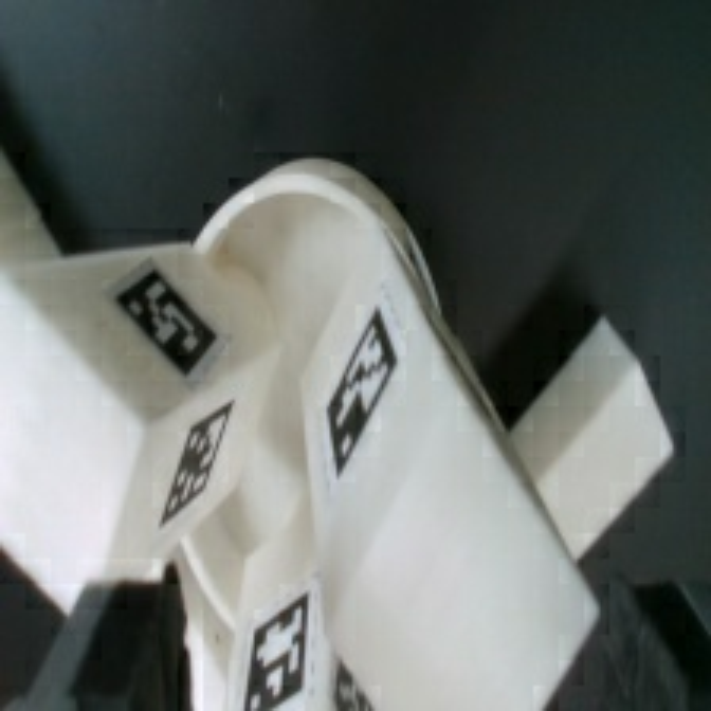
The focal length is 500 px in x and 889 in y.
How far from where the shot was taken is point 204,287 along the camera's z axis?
5.90 inches

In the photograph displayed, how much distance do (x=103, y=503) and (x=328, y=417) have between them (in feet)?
0.164

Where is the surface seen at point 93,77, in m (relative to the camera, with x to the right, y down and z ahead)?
(-0.097, -0.056, 0.184)

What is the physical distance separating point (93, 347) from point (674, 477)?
0.196m

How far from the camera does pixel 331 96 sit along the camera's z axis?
0.582 ft

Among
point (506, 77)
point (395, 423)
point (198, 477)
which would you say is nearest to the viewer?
point (395, 423)

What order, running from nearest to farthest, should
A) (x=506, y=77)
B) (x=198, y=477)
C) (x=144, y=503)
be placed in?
(x=144, y=503)
(x=198, y=477)
(x=506, y=77)

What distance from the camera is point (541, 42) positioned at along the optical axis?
169 mm

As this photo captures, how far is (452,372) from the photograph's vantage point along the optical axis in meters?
0.087

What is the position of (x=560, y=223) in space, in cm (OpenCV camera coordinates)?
(7.1, -2.5, 17.8)

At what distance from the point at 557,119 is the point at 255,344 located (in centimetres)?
11.0

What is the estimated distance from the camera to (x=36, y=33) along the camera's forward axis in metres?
0.183

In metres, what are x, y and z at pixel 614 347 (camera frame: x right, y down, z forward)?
(0.083, 0.000, 0.166)

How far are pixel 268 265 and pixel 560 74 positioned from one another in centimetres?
10.7

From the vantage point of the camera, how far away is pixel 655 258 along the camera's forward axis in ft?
0.581

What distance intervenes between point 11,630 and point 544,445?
236mm

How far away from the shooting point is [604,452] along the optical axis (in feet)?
0.521

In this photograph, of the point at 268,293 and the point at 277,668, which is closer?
the point at 277,668

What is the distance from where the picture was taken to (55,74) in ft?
0.606

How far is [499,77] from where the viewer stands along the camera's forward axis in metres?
0.172

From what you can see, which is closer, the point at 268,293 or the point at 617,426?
the point at 617,426

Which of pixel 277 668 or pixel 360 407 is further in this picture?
pixel 277 668

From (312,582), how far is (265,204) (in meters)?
0.071
